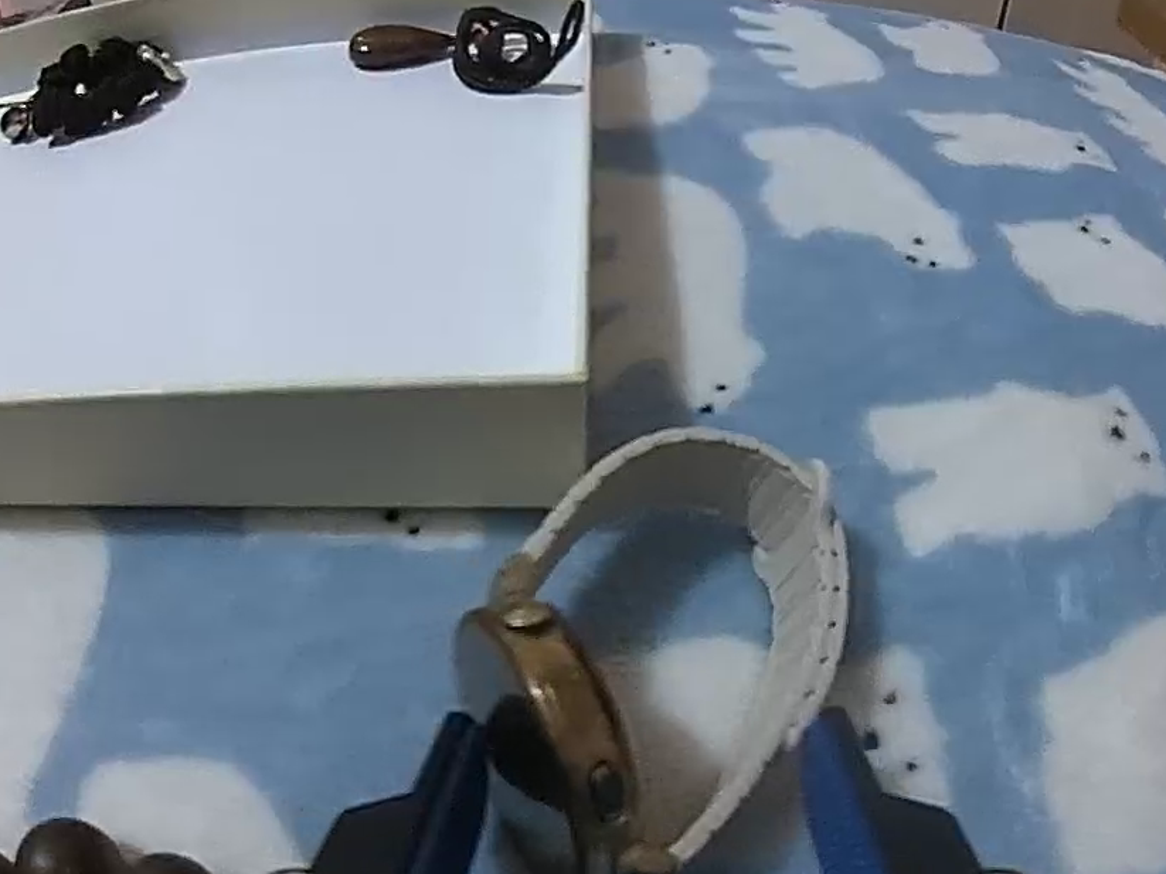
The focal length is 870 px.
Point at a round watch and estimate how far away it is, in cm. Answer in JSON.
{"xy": [578, 801], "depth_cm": 10.0}
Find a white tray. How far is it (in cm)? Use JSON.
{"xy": [319, 284], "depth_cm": 20.2}
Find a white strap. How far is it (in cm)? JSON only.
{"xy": [744, 482], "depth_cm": 15.2}
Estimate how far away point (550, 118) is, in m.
0.259
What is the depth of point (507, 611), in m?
0.110
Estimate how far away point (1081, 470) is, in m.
0.176
